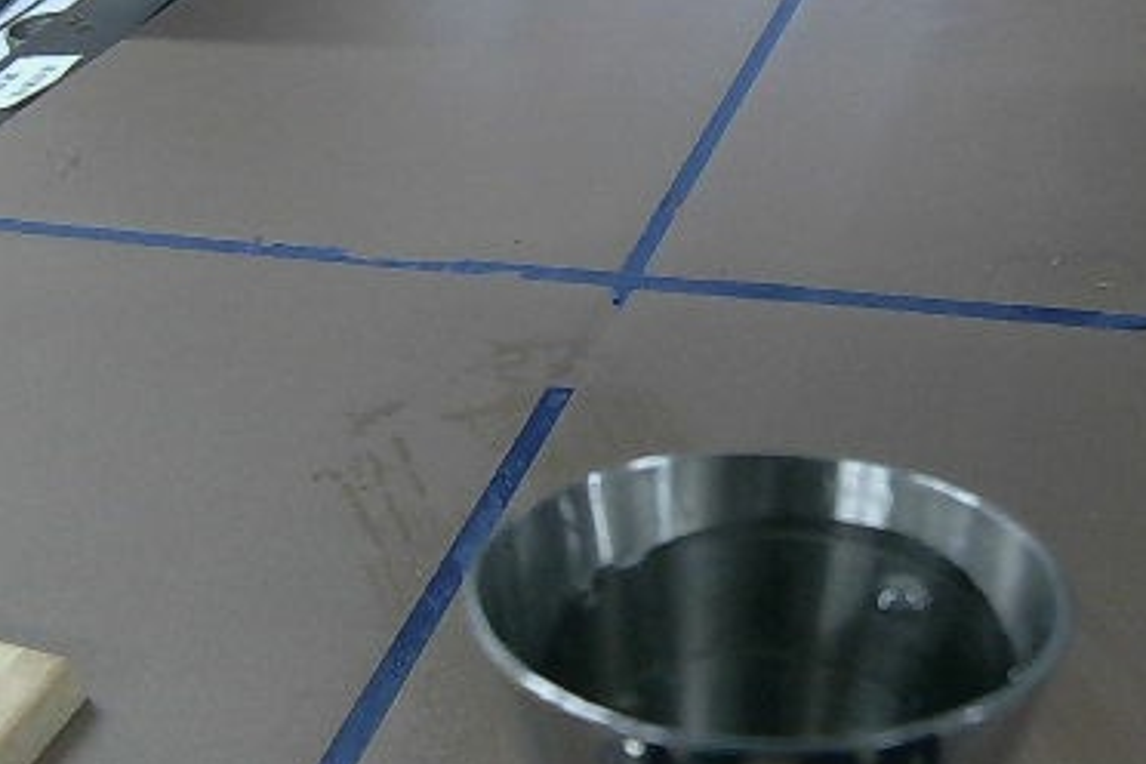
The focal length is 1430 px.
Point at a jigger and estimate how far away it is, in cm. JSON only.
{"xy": [777, 660], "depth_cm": 13.7}
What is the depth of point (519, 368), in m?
0.537
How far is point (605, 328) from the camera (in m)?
0.552
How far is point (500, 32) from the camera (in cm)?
80.9
